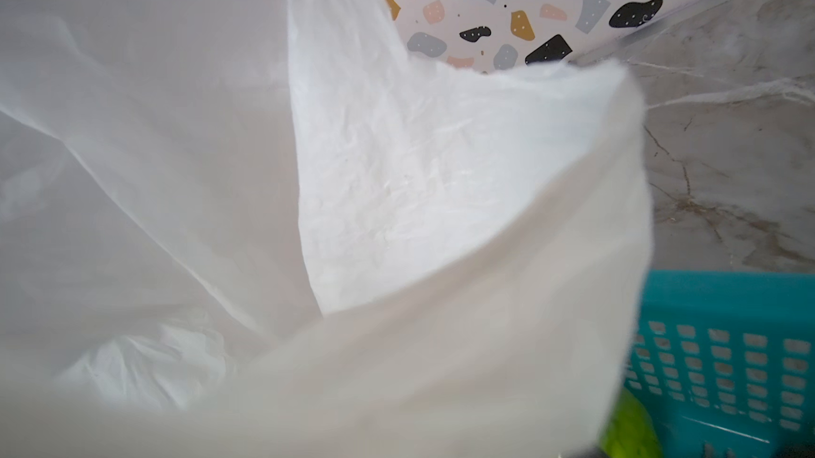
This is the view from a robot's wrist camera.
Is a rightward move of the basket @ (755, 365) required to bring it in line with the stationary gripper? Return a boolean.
False
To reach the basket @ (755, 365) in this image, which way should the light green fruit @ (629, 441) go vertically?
up
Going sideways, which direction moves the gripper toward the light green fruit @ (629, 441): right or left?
right
